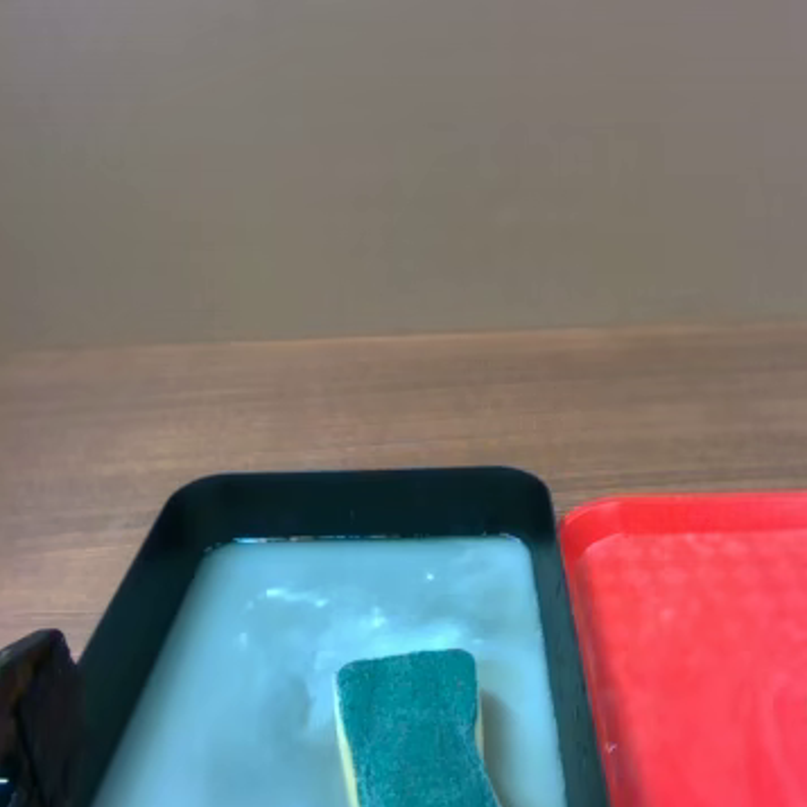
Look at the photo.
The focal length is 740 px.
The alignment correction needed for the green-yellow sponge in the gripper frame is 0.01 metres left and 0.14 metres down.
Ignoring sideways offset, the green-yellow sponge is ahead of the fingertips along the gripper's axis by 0.11 metres.
